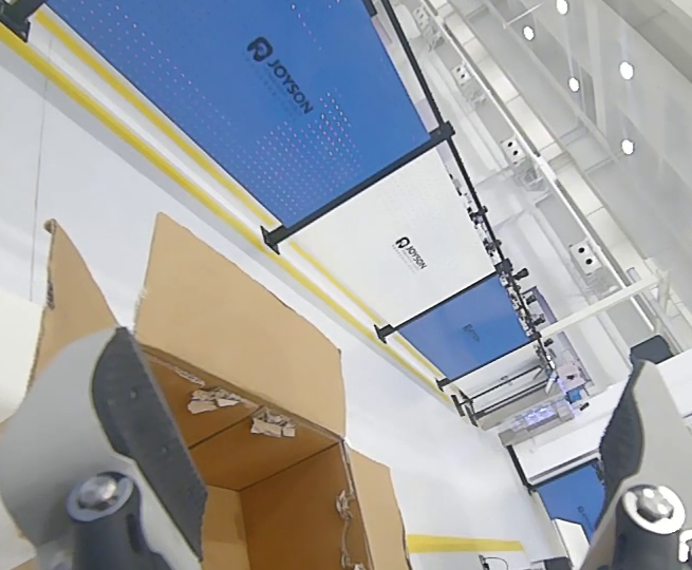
the spot at 382,405 camera range ... 3.3 metres
larger camera distance the spot at 669,288 or the spot at 384,435 ... the spot at 669,288
the spot at 405,207 camera range ... 3.0 metres
the spot at 577,42 depth estimate ... 9.5 metres
the spot at 444,251 range from camera ... 3.4 metres
range the spot at 382,405 to the spot at 444,251 ... 1.1 metres
